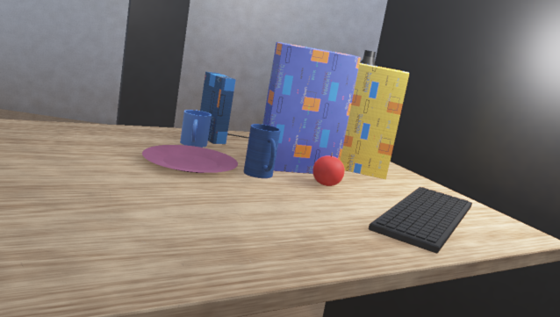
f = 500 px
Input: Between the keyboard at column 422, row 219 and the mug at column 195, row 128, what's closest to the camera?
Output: The keyboard.
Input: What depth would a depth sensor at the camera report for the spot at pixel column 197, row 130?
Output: 127 centimetres.
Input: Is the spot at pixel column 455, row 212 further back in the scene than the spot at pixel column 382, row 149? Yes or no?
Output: No.
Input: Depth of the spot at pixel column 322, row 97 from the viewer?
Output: 117 centimetres.
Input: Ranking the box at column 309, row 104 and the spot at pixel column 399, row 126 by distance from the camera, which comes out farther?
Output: The spot at pixel column 399, row 126.
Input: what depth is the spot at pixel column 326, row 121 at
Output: 119 centimetres.
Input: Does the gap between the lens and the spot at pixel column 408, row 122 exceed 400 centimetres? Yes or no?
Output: No.
